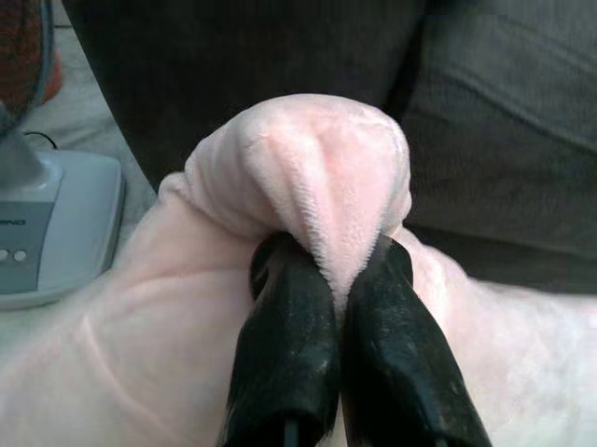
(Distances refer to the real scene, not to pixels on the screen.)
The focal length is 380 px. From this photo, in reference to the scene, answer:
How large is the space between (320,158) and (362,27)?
6.46 inches

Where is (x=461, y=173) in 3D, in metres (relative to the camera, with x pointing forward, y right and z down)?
(0.271, 0.115, -0.032)

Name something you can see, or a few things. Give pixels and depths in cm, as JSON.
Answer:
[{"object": "pink pillow", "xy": [317, 177], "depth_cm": 7.3}]

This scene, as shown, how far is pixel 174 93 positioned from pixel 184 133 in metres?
0.037

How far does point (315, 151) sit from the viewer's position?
0.253ft

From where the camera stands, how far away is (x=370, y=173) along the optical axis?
77 millimetres

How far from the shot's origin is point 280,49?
226mm

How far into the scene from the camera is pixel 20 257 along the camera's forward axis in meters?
0.479

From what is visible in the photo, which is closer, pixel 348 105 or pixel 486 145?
pixel 348 105

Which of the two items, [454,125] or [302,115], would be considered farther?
[454,125]

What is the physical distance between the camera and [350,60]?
0.227 m

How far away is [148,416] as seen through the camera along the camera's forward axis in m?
0.106

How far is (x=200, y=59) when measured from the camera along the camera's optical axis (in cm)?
24.2

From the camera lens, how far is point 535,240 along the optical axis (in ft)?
1.116

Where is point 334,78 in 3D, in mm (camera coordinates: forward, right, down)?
(238, 20, -88)

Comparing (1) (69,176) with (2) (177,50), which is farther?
(1) (69,176)

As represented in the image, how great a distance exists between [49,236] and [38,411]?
0.469m

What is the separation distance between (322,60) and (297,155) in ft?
0.576
